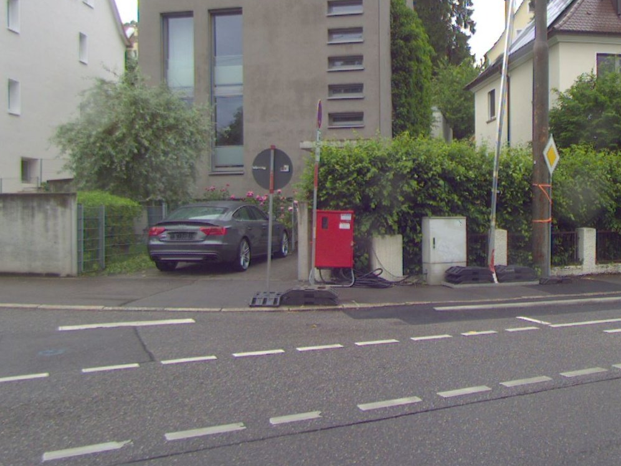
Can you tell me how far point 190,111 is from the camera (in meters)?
16.1

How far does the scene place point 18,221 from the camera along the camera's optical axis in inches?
490

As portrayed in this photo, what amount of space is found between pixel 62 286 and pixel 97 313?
2398 mm

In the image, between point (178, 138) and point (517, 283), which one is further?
point (178, 138)

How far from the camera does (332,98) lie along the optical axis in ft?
60.7

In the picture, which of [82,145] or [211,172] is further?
[211,172]

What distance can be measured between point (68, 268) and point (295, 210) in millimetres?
4493

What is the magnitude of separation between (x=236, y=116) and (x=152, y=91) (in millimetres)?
7756

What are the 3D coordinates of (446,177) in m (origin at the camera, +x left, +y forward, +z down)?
(-2.66, 11.68, -1.02)

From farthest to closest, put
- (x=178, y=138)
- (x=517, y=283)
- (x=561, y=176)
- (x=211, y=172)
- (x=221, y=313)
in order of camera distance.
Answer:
(x=211, y=172)
(x=178, y=138)
(x=561, y=176)
(x=517, y=283)
(x=221, y=313)

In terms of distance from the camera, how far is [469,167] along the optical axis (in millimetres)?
11816

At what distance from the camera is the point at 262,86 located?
1914cm

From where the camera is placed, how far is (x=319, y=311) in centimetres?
857

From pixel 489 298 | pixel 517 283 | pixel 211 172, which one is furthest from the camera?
pixel 211 172

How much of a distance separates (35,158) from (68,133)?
11.5 metres

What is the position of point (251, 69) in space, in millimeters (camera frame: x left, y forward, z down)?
(1792, 19198, -4855)

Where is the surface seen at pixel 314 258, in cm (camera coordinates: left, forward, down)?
(-9, 1081, 42)

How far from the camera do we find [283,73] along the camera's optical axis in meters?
18.9

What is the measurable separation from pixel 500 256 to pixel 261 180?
551 centimetres

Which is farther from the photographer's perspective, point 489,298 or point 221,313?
point 489,298

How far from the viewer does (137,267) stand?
42.6 ft

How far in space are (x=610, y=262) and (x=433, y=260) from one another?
483 cm

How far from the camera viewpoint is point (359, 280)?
10.7 m
